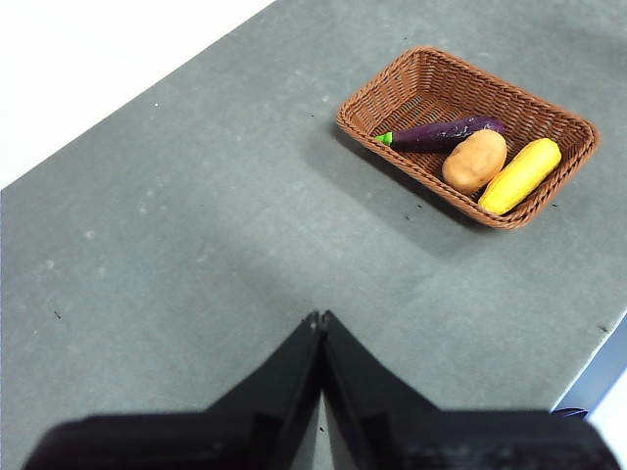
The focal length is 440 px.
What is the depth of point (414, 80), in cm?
68.9
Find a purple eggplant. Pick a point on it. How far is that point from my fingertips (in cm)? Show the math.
Where the fingertips would meet: at (320, 325), depth ≈ 13.3 cm
Purple eggplant: at (447, 132), depth ≈ 58.9 cm
Ahead = object depth - fingertip depth = 58.9 - 13.3 = 45.6 cm
Right of the fingertips ≈ 16.7 cm
Down from the fingertips ≈ -16.3 cm
Total distance = √(ahead² + right² + down²) = √(45.6² + 16.7² + (-16.3)²) = 51.2 cm
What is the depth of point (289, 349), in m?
0.103
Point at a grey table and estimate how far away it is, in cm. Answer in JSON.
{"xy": [196, 246], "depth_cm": 61.4}
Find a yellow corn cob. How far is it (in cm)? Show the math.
Position in the image: (520, 176)
Opposite edges: (508, 165), (533, 190)
Size in the image = √((533 - 508)² + (190 - 165)²) = 35 px
Physical size ≈ 4.2 cm
Depth = focal length × physical size / size in the image = 440 × 4.2 / 35 = 52.8 cm
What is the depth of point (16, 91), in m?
0.657
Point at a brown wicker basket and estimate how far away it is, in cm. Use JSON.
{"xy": [420, 84], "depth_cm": 69.4}
